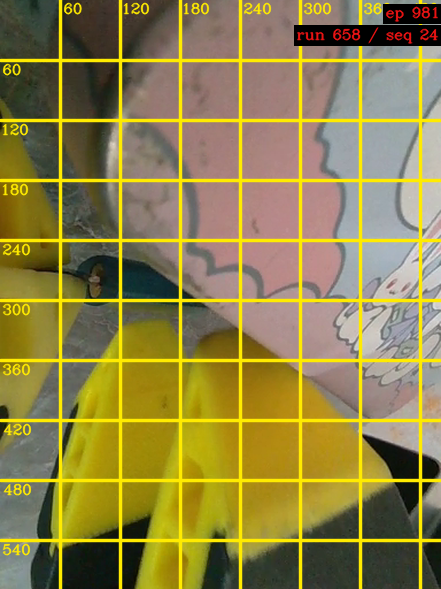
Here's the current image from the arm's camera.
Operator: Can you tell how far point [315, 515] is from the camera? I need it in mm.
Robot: 71 millimetres
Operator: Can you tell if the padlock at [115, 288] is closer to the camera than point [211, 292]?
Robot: no
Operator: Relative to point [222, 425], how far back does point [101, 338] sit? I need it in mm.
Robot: 100 millimetres
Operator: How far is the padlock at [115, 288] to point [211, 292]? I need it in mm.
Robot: 46 millimetres
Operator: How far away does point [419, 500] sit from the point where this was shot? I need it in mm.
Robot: 145 millimetres
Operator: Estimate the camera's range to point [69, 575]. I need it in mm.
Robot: 121 millimetres
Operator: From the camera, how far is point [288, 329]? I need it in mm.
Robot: 71 millimetres
